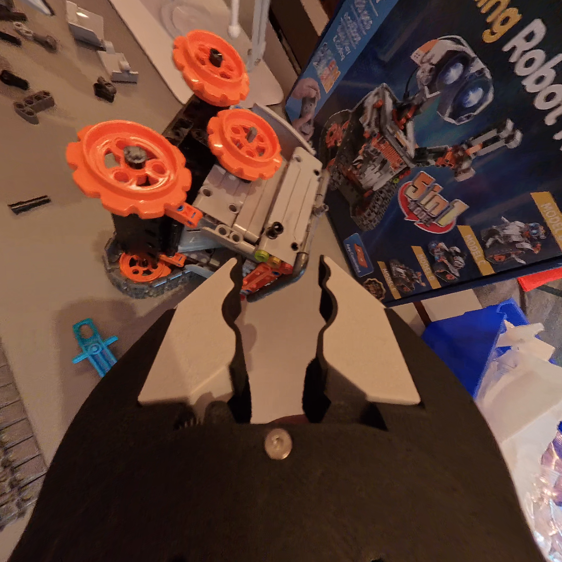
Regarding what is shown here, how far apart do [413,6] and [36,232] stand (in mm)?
358

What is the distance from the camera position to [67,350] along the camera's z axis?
169 millimetres

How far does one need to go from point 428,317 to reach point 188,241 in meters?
0.366

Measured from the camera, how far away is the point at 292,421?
0.225 meters

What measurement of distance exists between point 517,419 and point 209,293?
0.774 feet

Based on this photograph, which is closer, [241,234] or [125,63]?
[241,234]

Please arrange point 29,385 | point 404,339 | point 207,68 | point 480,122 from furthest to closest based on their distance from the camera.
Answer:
1. point 480,122
2. point 29,385
3. point 207,68
4. point 404,339

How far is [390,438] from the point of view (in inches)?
2.00

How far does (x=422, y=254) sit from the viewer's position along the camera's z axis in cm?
23.6

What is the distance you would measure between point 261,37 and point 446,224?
0.310m

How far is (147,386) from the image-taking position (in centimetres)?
6.4

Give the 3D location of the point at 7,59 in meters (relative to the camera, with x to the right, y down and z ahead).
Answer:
(-0.237, -0.192, 0.205)

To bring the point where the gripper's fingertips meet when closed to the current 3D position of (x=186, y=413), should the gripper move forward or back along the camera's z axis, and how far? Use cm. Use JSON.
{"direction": "back", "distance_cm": 9.1}

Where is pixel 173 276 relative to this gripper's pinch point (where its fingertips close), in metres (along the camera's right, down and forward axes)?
(-0.083, 0.011, 0.027)

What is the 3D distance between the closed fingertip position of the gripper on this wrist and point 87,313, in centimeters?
15.6

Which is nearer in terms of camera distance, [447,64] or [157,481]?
[157,481]

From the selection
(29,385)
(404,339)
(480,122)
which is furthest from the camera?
(480,122)

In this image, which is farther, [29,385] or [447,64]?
[447,64]

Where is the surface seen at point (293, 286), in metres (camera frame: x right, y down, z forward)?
(0.014, 0.007, 0.271)

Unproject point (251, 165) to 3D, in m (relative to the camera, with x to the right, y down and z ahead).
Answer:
(-0.015, -0.058, 0.119)

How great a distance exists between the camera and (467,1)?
0.174 meters

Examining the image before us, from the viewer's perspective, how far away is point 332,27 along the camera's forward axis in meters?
0.260

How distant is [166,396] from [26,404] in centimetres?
17.0

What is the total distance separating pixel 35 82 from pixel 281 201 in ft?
0.862

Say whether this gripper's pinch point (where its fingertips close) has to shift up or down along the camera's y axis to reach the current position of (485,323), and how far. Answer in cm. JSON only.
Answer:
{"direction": "down", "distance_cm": 6.3}

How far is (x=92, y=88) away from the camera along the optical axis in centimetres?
23.1

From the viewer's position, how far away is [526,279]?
7.811 ft
